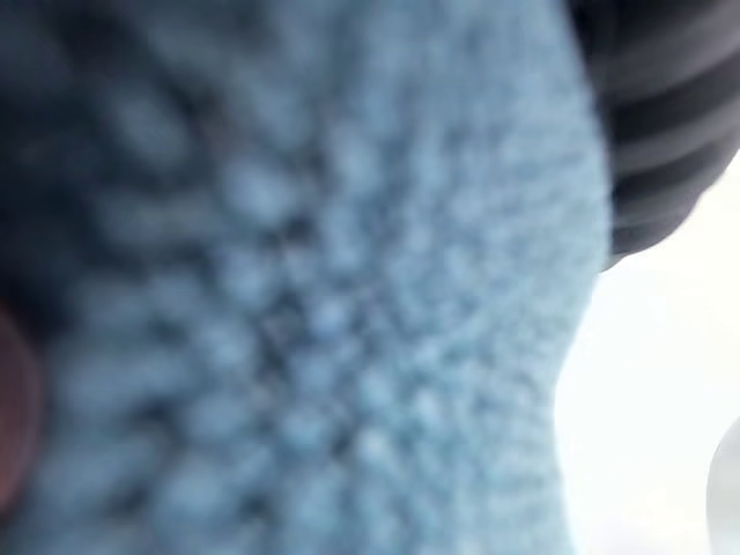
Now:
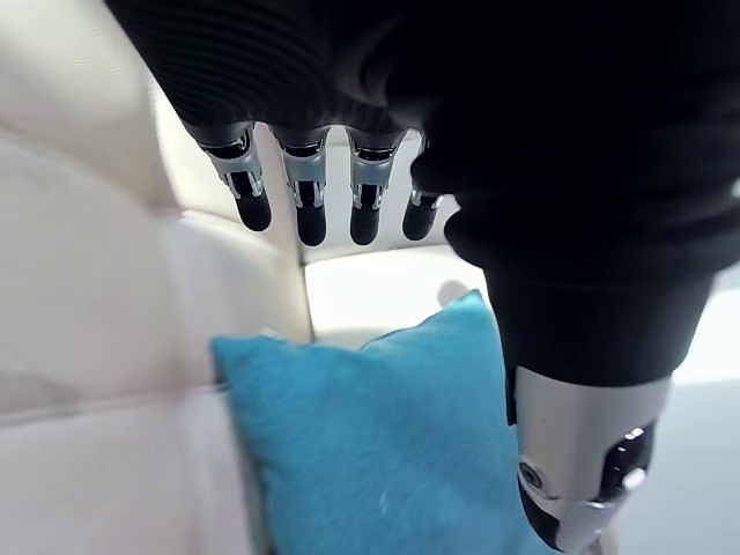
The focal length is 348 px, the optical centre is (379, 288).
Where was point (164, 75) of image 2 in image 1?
moved
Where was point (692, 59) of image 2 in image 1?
moved
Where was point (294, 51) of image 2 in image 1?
moved
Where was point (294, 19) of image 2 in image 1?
moved
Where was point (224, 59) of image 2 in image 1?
moved
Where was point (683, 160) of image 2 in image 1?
moved
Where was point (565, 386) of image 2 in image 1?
moved
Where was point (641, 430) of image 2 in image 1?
moved
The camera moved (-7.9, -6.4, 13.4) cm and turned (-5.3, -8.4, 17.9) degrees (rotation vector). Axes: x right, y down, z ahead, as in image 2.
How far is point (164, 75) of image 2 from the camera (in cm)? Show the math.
Same point in image 1: it moved, so can't triangulate
Estimated depth ≈ 7.0 cm
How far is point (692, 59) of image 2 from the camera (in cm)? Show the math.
Same point in image 1: it moved, so can't triangulate
Estimated depth ≈ 3.8 cm
